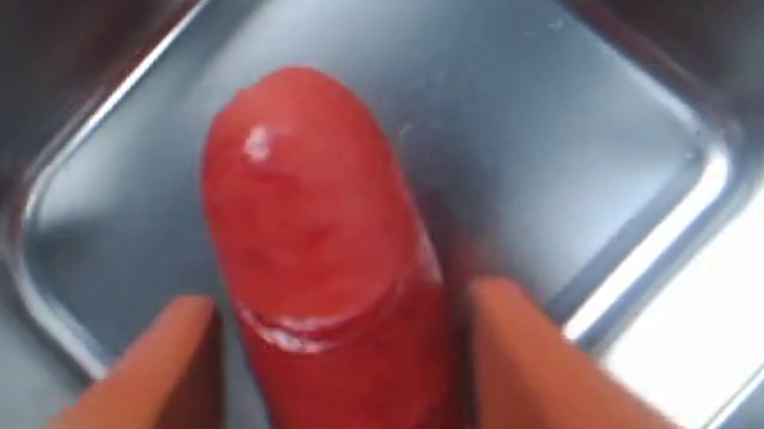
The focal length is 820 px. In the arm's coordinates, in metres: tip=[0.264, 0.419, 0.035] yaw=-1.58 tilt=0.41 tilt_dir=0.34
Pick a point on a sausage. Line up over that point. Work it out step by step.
Sausage: pixel (319, 251)
Spot straight below the gripper: (352, 362)
Offset right in the picture ≈ -0.002 m
Offset up in the picture ≈ 0.019 m
Picture right, in the arm's axes = (cos(yaw), sin(yaw)) = (cos(-1.58), sin(-1.58)) = (-0.009, -1.000)
Picture up, in the arm's axes = (-sin(yaw), cos(yaw)) = (1.000, -0.009)
Move = offset right × picture right + offset up × picture up = -0.002 × (-0.009, -1.000) + 0.019 × (1.000, -0.009) = (0.019, 0.002) m
Target = tip + move = (0.264, 0.419) + (0.019, 0.002) = (0.283, 0.421) m
Length of the move = √(0.019² + 0.002²) = 0.019 m
Already lined up (within 0.02 m)? 0.019 < 0.02, so yes
